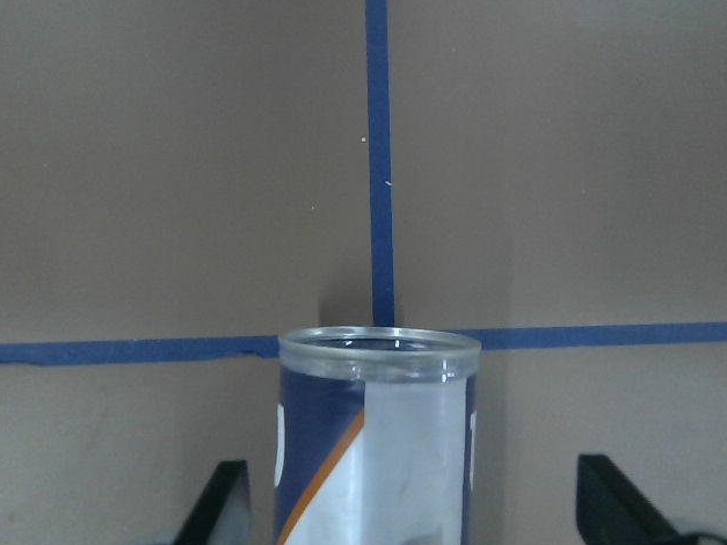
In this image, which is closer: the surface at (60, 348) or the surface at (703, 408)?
the surface at (60, 348)
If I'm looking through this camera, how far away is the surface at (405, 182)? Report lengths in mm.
approximately 252 millimetres
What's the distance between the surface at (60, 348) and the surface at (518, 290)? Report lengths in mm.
approximately 207 millimetres
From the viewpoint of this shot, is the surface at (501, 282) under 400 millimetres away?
yes
